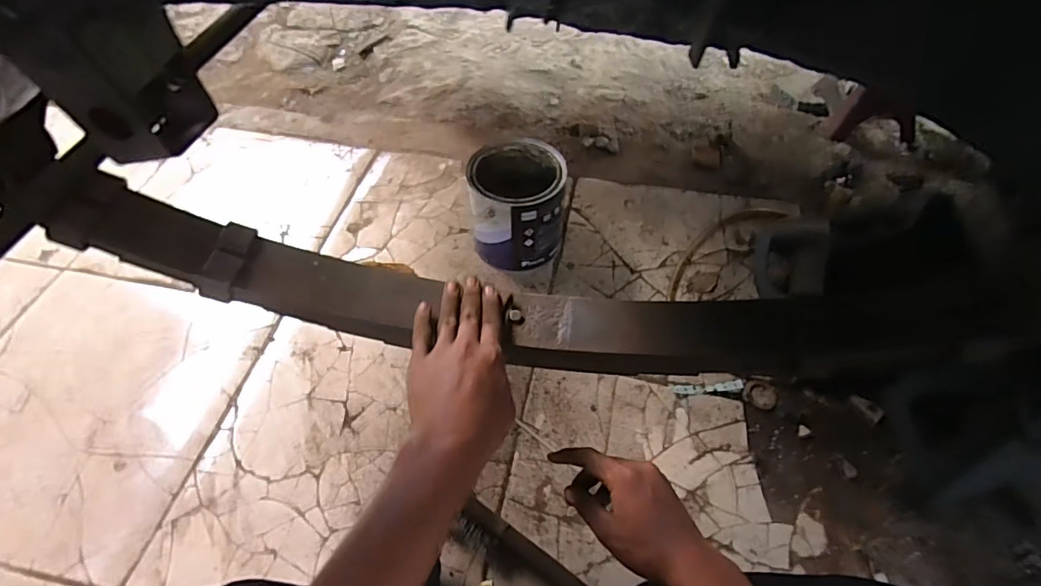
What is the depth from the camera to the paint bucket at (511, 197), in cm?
84.7
